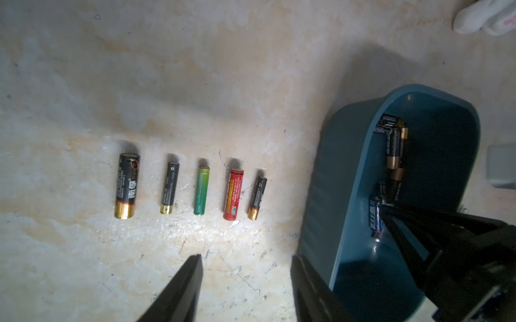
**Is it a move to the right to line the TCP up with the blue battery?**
Yes.

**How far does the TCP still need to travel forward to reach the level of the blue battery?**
13.0 cm.

